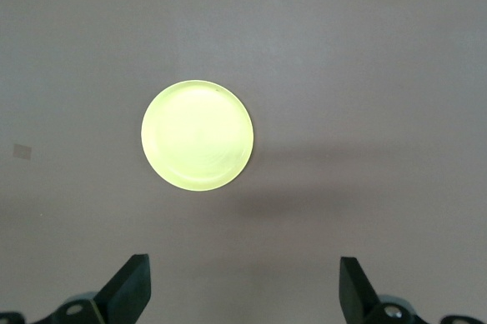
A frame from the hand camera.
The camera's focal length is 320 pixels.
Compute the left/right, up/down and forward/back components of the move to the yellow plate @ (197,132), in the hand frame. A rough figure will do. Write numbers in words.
eleven centimetres left, four centimetres up, thirty-nine centimetres forward
